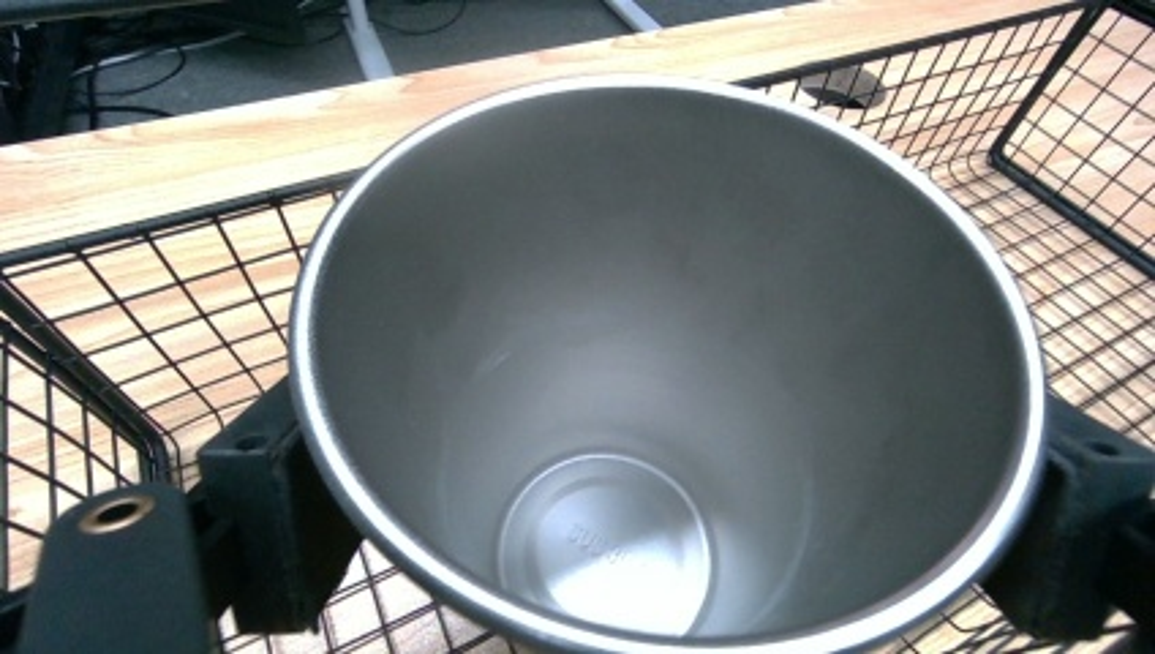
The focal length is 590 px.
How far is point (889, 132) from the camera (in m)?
0.29
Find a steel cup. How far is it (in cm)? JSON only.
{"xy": [668, 369], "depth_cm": 12.4}
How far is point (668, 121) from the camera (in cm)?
8.8
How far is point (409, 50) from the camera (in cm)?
148.1
